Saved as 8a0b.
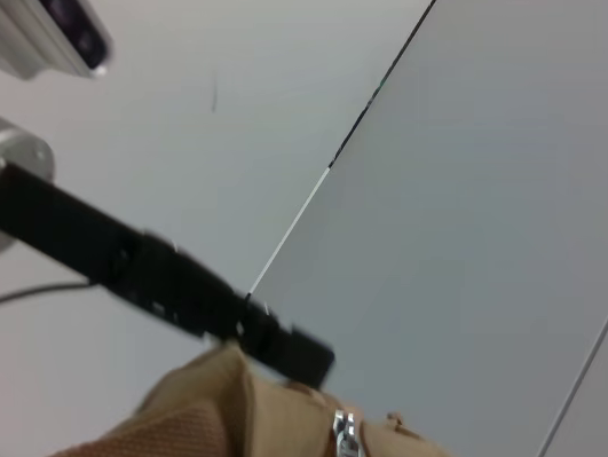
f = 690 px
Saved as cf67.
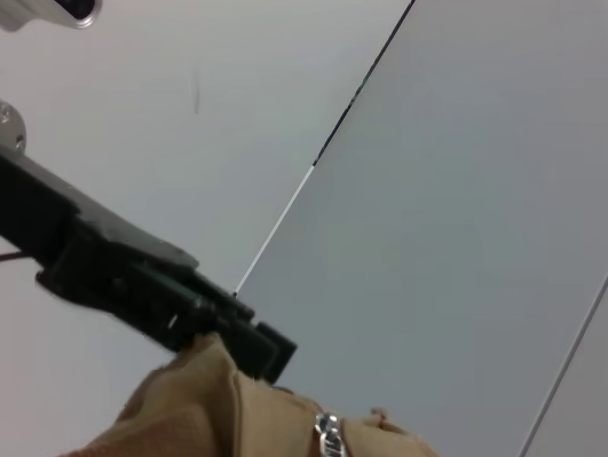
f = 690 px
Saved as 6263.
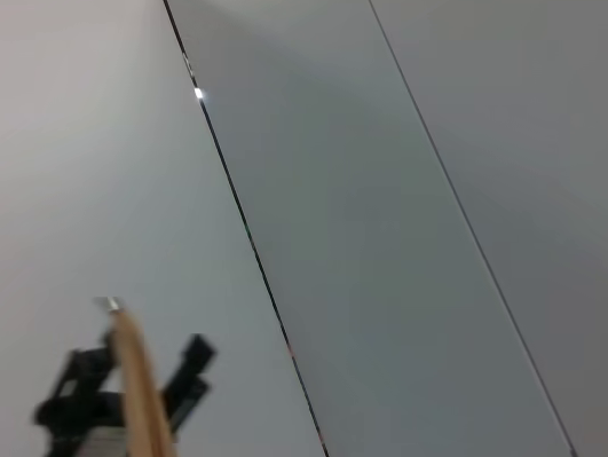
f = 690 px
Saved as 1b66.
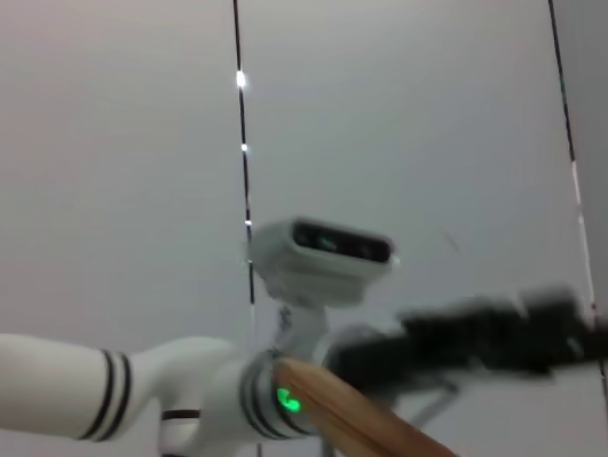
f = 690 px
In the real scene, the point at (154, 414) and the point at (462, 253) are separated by 39.3 centimeters, point to point.
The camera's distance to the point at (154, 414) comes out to 75.4 centimeters.
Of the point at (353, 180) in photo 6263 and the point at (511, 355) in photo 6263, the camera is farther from the point at (353, 180) in photo 6263.
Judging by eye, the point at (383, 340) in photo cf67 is 63.7 centimeters from the camera.
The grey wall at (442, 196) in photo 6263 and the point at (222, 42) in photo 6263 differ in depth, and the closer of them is the grey wall at (442, 196) in photo 6263.
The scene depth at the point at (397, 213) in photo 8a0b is 72.4 centimeters.
